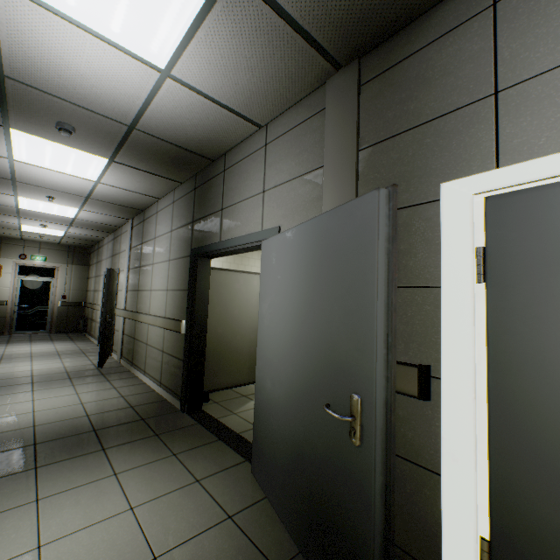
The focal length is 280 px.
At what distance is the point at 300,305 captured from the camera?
186 centimetres

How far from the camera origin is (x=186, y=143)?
3.24m

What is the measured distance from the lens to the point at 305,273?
183cm

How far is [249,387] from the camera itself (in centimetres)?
489

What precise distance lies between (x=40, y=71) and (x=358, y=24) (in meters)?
2.49

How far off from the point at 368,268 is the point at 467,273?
0.54 m

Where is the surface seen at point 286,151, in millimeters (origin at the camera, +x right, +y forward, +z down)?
(61, 2594, -1187)

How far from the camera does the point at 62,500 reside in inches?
80.0

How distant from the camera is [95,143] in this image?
3.32 m

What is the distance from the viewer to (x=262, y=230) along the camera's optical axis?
2730mm

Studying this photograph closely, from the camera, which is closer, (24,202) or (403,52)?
(403,52)

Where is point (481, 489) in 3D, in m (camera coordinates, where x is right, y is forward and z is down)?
(0.95, 1.32, 0.99)

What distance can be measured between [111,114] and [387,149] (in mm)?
2672

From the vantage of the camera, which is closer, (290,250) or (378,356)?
(378,356)

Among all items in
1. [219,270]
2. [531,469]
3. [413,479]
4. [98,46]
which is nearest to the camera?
[531,469]

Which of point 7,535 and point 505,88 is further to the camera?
point 7,535

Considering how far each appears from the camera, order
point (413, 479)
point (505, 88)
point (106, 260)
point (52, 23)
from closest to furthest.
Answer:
point (505, 88) → point (413, 479) → point (52, 23) → point (106, 260)

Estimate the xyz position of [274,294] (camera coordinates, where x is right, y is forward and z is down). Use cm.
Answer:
(-5, 225, 12)

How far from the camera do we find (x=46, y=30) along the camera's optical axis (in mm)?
1915

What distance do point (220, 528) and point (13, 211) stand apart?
7850mm

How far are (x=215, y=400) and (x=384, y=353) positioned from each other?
141 inches

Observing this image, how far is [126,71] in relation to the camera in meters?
2.24

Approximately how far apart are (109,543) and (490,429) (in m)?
2.24
